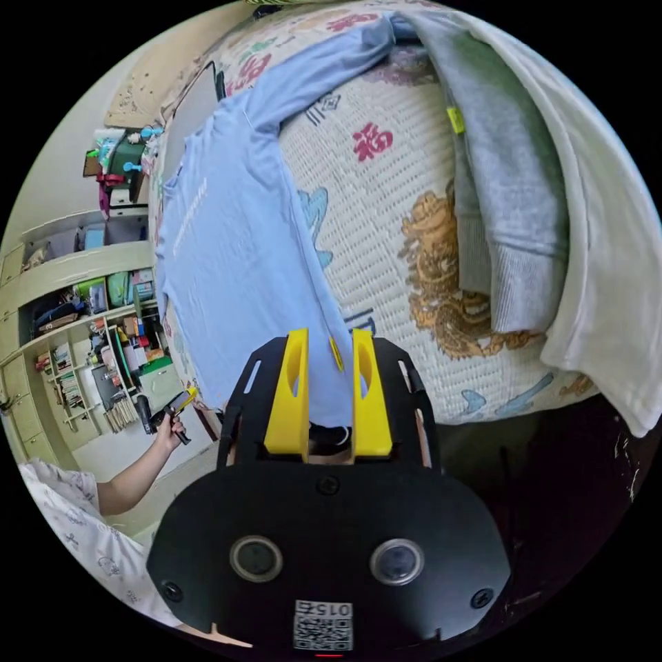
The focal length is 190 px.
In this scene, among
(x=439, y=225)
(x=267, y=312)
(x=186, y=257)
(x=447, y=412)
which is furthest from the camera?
(x=186, y=257)

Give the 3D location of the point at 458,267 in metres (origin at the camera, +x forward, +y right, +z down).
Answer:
(0.187, 0.146, -0.081)

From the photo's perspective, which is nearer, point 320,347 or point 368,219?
point 368,219

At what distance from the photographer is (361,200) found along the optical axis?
0.216 m

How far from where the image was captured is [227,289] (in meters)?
0.387

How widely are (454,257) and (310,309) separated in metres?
0.213

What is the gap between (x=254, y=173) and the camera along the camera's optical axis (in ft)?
0.875

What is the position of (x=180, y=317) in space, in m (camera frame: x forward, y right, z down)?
(0.614, -0.594, -0.078)

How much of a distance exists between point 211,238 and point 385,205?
40.6 cm

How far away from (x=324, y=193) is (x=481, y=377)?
1.112ft

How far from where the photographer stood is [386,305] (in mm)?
248

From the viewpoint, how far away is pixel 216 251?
374 mm

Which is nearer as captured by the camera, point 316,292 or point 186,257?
point 316,292

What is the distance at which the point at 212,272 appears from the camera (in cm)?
40.4

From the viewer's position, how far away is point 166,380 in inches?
86.96

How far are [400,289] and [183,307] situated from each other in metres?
0.716

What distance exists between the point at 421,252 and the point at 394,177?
103 mm

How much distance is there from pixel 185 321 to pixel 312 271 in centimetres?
60.5

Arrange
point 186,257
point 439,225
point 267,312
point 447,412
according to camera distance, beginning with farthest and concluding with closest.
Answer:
1. point 186,257
2. point 267,312
3. point 447,412
4. point 439,225

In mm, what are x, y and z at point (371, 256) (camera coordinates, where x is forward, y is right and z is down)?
(234, 51, -105)

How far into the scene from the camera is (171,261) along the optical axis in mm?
559

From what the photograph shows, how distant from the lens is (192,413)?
287.9 centimetres

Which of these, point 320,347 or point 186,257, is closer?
point 320,347
